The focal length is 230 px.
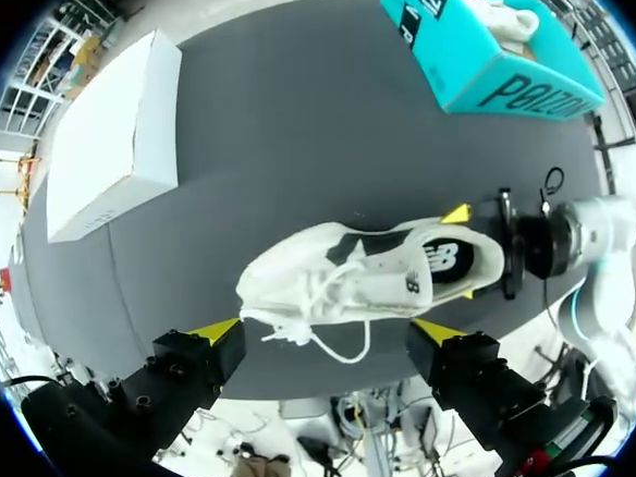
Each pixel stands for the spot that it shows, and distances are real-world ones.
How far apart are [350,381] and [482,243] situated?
27.1cm

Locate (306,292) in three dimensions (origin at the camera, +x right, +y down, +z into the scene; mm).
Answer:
(-11, 51, 214)

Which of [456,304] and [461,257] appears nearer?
[461,257]

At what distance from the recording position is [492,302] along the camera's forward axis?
0.923ft

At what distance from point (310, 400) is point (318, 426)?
143 mm

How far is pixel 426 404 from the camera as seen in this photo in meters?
0.735

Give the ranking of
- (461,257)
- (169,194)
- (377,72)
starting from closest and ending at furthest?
(461,257) → (377,72) → (169,194)

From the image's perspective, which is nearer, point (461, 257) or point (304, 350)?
point (461, 257)

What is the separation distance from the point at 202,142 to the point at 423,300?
34.3 cm

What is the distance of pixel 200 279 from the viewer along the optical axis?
0.302 m

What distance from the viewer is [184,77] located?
28.1cm

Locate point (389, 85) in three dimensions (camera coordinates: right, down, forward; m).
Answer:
(0.100, -0.221, 0.267)

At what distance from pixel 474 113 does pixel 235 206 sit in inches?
15.21

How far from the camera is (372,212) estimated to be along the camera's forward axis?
11.11 inches

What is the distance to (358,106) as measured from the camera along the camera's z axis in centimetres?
27.2

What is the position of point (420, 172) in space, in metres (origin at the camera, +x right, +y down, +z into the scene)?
(0.136, -0.087, 0.275)

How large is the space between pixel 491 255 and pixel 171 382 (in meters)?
0.252

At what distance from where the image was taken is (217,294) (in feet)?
0.993

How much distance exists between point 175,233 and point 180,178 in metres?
0.083

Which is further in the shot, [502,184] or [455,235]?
[502,184]

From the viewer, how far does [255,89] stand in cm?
27.8

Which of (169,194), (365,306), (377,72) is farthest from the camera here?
(169,194)

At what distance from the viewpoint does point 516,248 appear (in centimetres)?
20.4
